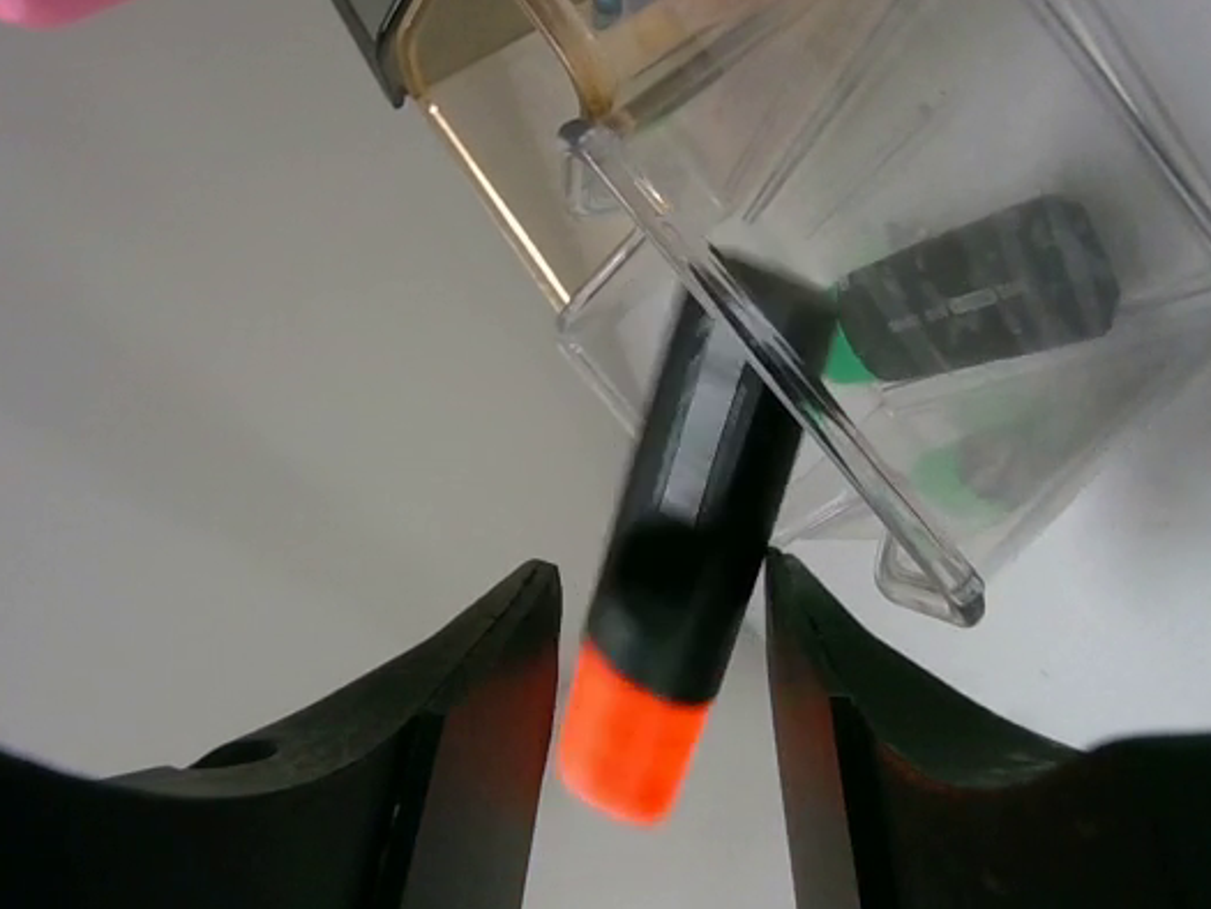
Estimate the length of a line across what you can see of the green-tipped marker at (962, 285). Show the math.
Real size: about 2.5 cm
Opposite edges: (949, 232), (981, 362)
Apparent size = sqrt((981 - 949)^2 + (362 - 232)^2) = 134 px
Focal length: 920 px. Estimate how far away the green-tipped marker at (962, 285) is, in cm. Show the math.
Distance from the camera = focal length * real size / apparent size = 920 * 2.5 / 134 = 17.2 cm
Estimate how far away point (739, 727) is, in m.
1.064
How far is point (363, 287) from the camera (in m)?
0.504
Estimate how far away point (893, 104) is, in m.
0.170
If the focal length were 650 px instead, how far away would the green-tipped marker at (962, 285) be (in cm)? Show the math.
Distance from the camera = focal length * real size / apparent size = 650 * 2.5 / 134 = 12.1 cm
